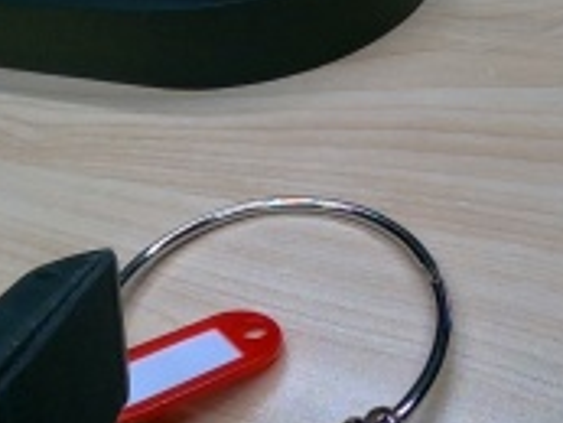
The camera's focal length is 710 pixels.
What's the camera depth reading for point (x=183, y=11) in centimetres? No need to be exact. 23 cm.
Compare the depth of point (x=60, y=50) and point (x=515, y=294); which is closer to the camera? Point (x=515, y=294).
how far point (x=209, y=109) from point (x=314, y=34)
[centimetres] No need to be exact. 4 cm.
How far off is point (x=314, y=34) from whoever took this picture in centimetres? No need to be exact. 24 cm.
